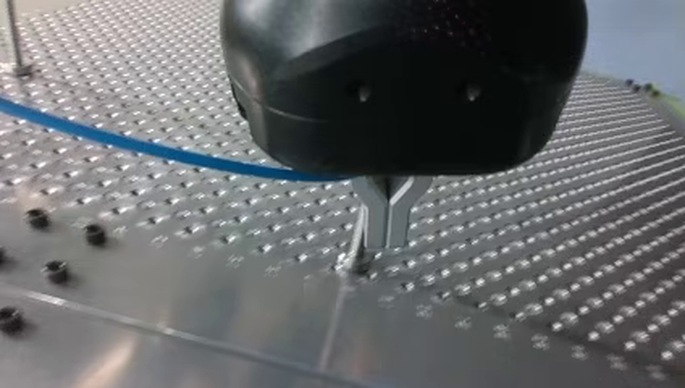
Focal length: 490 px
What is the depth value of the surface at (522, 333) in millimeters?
252 mm from the camera.
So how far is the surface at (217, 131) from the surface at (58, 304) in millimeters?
approx 185 mm
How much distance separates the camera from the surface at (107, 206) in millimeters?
Its depth is about 266 mm.
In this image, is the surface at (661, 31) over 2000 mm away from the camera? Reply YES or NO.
NO
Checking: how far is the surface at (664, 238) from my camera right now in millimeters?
It's 372 mm away.
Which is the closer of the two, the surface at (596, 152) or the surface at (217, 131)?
It's the surface at (217, 131).
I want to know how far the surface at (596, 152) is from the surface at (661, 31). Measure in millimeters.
Straight line: 493 mm.
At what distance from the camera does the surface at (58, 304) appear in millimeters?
About 207 mm.
